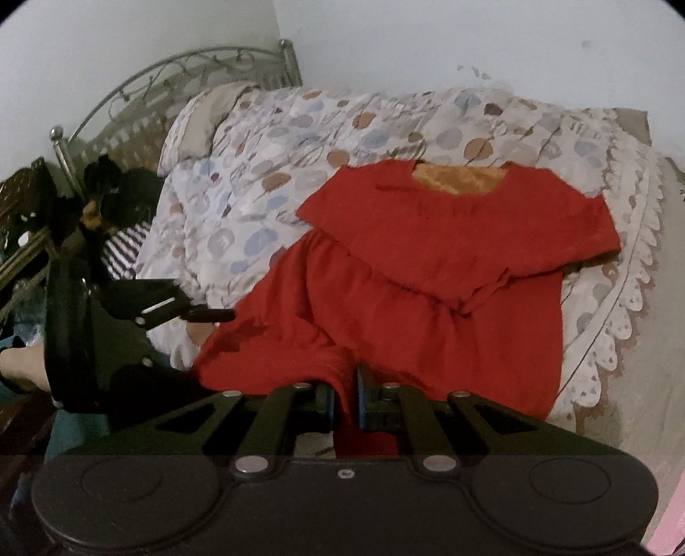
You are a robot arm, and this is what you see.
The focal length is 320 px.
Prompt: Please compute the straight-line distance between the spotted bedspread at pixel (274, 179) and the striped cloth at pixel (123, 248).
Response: 57.1 cm

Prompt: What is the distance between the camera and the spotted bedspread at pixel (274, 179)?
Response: 66.9 cm

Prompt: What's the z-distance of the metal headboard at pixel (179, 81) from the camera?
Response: 123.3 cm

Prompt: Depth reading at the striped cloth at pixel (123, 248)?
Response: 82.2 cm

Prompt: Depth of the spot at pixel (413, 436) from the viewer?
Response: 6.7 cm

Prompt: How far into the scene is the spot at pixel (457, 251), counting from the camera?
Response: 36.0 cm

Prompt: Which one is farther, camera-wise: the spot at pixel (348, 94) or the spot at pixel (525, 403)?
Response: the spot at pixel (348, 94)

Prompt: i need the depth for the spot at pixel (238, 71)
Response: 145.4 cm

